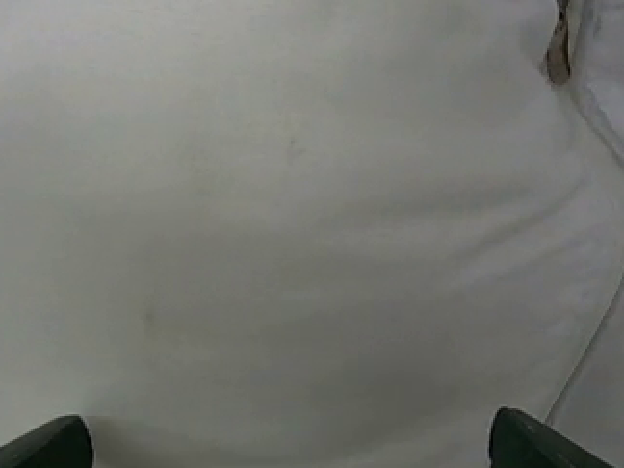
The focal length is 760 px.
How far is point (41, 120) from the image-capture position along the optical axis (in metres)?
0.148

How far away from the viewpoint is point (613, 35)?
158 mm

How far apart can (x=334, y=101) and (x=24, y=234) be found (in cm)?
6.7

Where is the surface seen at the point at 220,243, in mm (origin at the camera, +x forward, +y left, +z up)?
(139, 17, -2)

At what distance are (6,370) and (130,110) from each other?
0.062 metres

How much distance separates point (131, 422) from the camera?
149mm

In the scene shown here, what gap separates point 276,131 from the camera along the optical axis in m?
0.136

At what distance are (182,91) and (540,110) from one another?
6.6cm

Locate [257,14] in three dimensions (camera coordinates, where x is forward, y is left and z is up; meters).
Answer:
(0.137, 0.010, 0.038)

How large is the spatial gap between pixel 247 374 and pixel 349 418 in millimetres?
22

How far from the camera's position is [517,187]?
14.1 centimetres

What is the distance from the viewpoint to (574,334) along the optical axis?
153mm

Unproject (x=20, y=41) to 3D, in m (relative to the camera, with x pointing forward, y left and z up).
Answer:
(0.151, 0.057, 0.037)

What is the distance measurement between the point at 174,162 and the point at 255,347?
3.7cm

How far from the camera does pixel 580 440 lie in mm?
249

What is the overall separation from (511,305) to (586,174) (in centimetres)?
3.1

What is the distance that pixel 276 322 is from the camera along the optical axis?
139mm

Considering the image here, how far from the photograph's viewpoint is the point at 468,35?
0.444 ft
